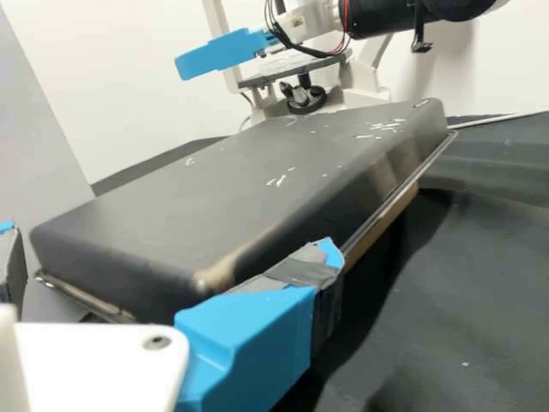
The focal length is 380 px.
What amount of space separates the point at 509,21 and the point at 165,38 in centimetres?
81.3

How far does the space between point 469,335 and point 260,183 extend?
17.5cm

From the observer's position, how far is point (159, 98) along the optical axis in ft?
3.60

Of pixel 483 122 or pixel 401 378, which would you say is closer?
pixel 401 378

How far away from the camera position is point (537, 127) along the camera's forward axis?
20.55 inches

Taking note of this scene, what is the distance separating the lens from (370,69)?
0.60 m

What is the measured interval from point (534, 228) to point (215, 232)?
10.87 inches

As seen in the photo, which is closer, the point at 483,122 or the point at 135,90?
the point at 483,122

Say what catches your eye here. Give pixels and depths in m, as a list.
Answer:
- upturned dark metal tray (249, 190): 0.283 m

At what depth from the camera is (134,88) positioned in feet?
3.43

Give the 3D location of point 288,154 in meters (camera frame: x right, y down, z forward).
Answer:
(0.015, -0.049, 0.349)

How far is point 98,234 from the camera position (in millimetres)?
280

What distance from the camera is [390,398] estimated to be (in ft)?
0.74

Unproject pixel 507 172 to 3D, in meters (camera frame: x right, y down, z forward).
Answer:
(0.261, -0.039, 0.432)

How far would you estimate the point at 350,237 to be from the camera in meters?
0.27

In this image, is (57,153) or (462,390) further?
(57,153)

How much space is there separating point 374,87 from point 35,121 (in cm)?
46.2

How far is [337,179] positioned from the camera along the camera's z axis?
26.4cm
